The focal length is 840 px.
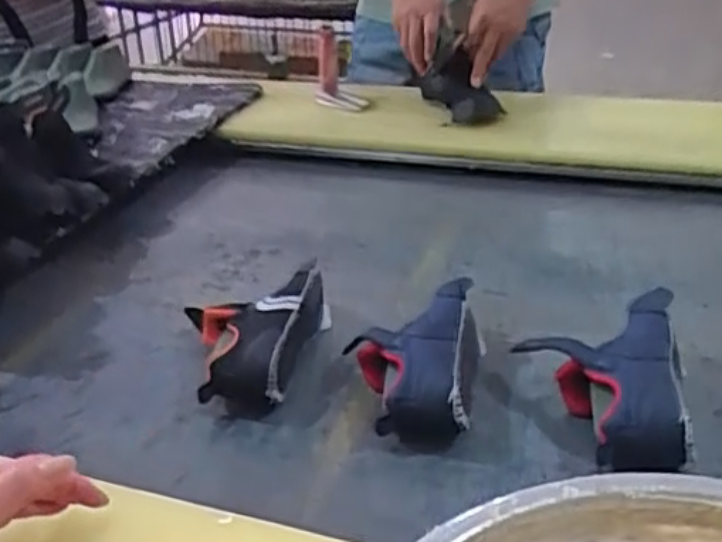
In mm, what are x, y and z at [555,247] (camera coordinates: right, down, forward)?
(225, -27, 979)

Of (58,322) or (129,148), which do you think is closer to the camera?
(58,322)

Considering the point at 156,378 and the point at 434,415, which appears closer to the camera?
the point at 434,415

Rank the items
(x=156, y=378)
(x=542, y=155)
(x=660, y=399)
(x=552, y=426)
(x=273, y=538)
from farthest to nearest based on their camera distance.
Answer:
(x=542, y=155)
(x=156, y=378)
(x=552, y=426)
(x=660, y=399)
(x=273, y=538)

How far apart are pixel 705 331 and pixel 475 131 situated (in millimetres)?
492

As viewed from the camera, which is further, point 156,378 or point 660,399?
point 156,378

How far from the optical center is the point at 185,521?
0.567 meters

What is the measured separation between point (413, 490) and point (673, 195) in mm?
605

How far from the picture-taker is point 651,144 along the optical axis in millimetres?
1143

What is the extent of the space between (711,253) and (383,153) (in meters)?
0.502

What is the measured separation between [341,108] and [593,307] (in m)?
0.625

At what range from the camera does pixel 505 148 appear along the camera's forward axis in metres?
1.182

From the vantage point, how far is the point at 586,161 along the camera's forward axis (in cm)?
115.2

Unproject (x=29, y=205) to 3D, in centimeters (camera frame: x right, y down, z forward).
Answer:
(-37.7, -7.5, 93.8)

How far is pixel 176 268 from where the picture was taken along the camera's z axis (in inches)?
39.46

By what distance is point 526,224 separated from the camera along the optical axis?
1.023 meters

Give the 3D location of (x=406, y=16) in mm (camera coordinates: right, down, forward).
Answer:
(72, -406, 1340)

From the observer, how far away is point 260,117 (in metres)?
1.409

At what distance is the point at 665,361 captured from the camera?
67.8 centimetres

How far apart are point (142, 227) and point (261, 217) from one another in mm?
159

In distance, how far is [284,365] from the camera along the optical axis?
0.742 meters

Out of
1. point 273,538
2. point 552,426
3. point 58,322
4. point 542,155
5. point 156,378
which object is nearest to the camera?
point 273,538

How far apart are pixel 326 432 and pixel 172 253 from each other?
1.387ft
